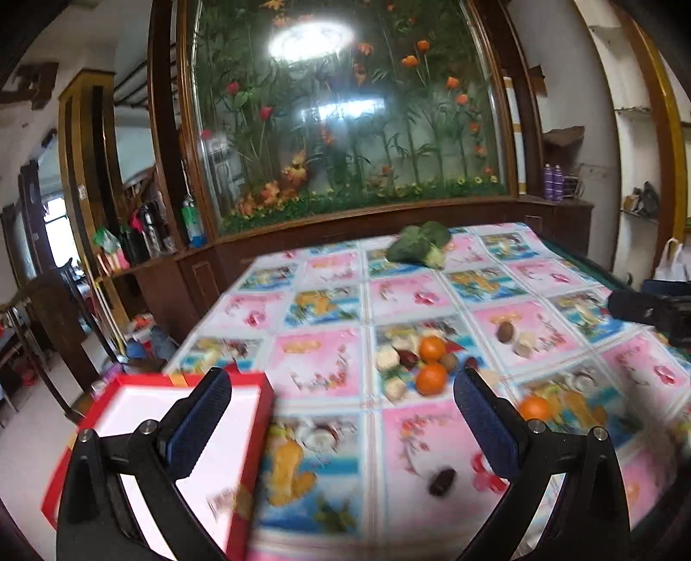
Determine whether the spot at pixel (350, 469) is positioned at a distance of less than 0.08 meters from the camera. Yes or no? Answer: No.
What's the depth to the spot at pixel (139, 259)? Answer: 1.33 meters.
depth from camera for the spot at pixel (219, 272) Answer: 1.47 meters.
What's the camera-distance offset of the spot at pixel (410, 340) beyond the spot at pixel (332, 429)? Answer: 0.08 meters.
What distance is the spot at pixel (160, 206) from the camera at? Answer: 1.48 meters.
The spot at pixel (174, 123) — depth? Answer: 1.21 meters.
